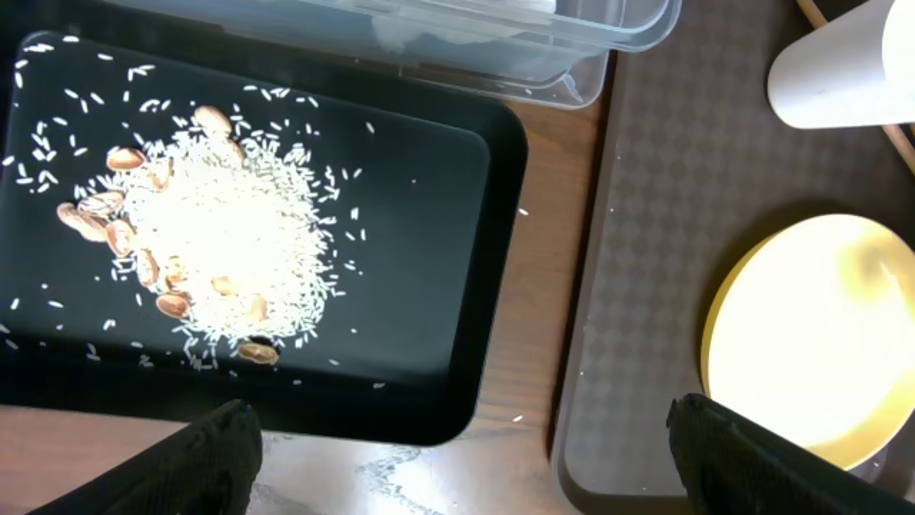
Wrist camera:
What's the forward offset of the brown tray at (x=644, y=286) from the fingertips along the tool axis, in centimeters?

Around 19.7 centimeters to go.

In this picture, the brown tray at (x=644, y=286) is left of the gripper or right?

Right, no doubt.

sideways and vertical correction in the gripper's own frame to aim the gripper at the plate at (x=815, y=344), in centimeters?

Shift 26.1 centimeters right and 13.2 centimeters down.

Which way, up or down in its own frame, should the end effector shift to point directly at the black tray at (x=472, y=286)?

Shift down.

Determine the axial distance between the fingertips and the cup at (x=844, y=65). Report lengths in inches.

Still 7.8 inches.

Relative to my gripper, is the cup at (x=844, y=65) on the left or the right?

Should be right.

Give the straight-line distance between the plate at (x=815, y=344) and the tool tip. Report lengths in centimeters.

I'd put it at 35.7 centimeters.

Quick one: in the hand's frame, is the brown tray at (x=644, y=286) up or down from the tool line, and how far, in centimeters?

Go 7.9 centimeters down.

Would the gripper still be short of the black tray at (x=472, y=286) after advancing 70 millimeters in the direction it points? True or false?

true

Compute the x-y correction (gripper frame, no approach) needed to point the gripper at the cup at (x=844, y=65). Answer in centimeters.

It's 20.8 centimeters right and 5.7 centimeters up in the gripper's frame.

